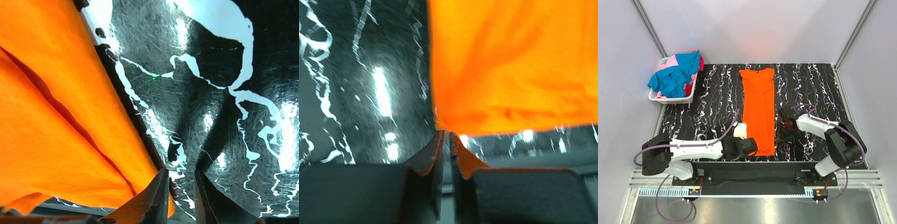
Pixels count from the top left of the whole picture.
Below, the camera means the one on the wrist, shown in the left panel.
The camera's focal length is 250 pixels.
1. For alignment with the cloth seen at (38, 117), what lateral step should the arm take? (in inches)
Around 2.9 in left.
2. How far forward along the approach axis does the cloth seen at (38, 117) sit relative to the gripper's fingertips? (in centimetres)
About 1.1 cm.
